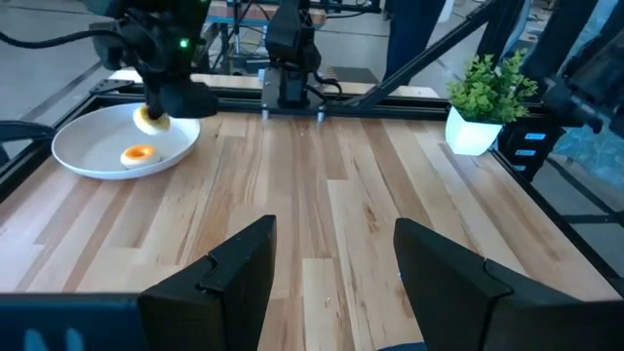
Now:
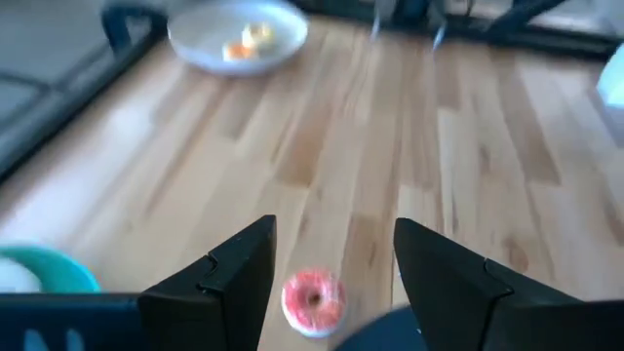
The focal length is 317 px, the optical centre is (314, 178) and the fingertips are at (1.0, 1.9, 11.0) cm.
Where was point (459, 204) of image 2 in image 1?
[355, 264]
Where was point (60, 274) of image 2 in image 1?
out of view
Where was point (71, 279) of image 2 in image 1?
out of view
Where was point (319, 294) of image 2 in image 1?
out of view
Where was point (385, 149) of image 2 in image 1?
[285, 227]
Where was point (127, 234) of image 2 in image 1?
out of view
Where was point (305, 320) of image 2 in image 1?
out of view
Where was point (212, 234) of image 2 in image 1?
out of view
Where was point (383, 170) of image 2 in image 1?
[286, 247]
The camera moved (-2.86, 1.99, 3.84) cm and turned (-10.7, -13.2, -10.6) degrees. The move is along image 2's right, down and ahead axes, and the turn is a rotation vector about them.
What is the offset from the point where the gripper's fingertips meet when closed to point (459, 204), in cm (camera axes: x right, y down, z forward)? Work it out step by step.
Same point in image 1: (355, 264)
Lens distortion: small
With the camera's turn undone = (355, 264) rotated by (10.7, 13.2, 10.6) degrees = (418, 219)
Shift in x = 418 - 459 = -41 px
Pixels from centre = 418 - 314 = 104 px
Depth = (focal length * move right - pixels from centre * move ahead) / shift = (317 * (-2.86) - 104 * 3.84) / (-41) = (-906.62 - 399.36) / (-41) = -1305.98 / (-41) = 31.9 cm
Right of the camera ≈ 14.8 cm
Down from the camera ≈ 2.6 cm
Offset = (right, down, depth) - fingertips = (14.8, 2.6, 31.9) - (1.0, 1.9, 11.0) = (13.8, 0.7, 20.9) cm
Between the fingers? no
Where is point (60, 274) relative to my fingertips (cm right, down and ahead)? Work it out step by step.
Same point in image 1: out of view, so can't triangulate
Depth ≈ 22.5 cm
Right of the camera ≈ -18.2 cm
Down from the camera ≈ 6.9 cm
Offset = (right, down, depth) - fingertips = (-18.2, 6.9, 22.5) - (1.0, 1.9, 11.0) = (-19.2, 5.0, 11.5) cm
Between the fingers? no
